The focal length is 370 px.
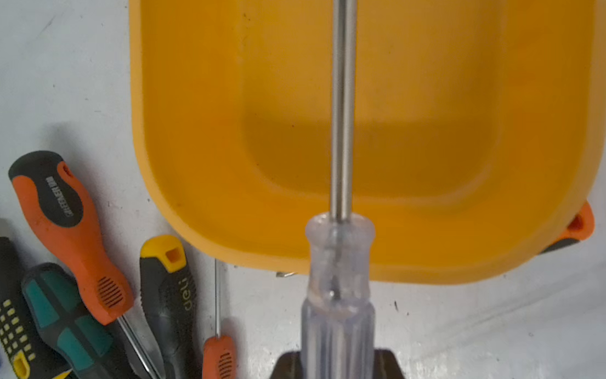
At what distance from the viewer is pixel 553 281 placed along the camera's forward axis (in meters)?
0.167

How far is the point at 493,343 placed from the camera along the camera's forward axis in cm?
17.9

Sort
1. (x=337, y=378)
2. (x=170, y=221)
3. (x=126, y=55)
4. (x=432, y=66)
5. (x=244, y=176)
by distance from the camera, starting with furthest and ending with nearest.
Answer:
(x=126, y=55) > (x=244, y=176) > (x=432, y=66) > (x=170, y=221) > (x=337, y=378)

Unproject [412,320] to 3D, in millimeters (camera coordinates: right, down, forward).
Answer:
(57, 62, 190)

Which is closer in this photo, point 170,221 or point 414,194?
point 170,221

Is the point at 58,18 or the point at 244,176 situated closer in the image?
the point at 244,176

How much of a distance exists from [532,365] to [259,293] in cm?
14.4

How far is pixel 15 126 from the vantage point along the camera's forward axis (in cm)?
25.2

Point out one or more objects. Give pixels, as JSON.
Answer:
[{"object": "clear-handled screwdriver", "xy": [337, 315]}]

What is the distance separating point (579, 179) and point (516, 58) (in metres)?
0.073

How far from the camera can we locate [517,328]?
175 millimetres

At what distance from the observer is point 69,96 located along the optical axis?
0.237 m

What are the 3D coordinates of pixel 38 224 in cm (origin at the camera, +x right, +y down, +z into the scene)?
(-14.1, 1.6, 21.7)

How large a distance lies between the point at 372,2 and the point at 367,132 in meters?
0.060

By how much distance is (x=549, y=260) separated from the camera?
16.7cm

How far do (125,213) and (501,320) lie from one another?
0.216m

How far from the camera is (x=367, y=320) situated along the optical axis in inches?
3.21

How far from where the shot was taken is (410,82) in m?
0.173
